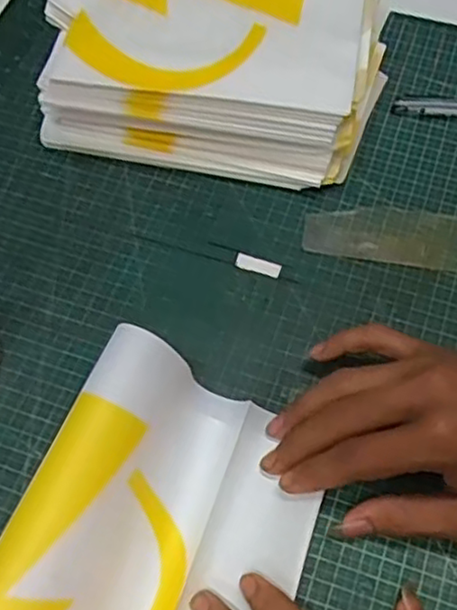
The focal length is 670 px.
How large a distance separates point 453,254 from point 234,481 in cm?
18.9

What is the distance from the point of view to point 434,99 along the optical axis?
0.455 meters

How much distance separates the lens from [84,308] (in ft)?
1.325

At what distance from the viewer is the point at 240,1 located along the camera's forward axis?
43.4cm

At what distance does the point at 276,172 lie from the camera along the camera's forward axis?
422mm

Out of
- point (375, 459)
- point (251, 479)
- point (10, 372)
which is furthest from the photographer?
point (10, 372)

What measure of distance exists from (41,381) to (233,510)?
131 mm

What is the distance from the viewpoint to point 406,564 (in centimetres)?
32.2

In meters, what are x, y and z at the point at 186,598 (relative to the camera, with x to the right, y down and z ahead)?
(-0.021, 0.143, 0.325)

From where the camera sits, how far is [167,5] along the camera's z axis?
0.435 m

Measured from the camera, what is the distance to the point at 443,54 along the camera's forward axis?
0.478 m

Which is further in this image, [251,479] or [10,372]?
[10,372]

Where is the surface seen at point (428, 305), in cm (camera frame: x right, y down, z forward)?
(11.7, 0.0, 38.6)

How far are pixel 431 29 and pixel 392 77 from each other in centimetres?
6.0

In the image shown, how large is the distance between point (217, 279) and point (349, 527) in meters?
0.164

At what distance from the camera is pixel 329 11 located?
1.413 ft

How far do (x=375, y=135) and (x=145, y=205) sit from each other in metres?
0.159

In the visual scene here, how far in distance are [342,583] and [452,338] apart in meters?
0.148

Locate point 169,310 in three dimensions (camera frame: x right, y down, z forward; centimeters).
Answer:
(-3.5, 0.4, 40.0)

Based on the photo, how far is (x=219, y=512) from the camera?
0.345m

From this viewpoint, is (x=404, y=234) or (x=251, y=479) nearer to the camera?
(x=251, y=479)

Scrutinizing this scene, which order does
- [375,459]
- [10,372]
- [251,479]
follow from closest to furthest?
[375,459] → [251,479] → [10,372]

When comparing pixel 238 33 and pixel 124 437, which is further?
pixel 238 33
